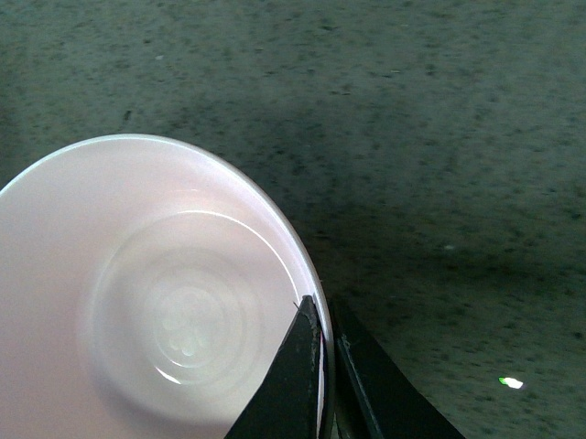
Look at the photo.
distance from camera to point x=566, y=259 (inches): 4.9
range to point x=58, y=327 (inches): 5.4
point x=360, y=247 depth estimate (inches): 5.4
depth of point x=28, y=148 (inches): 7.0
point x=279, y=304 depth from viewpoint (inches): 5.1
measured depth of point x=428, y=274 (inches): 5.2
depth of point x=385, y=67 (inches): 5.8
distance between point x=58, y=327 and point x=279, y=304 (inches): 3.3
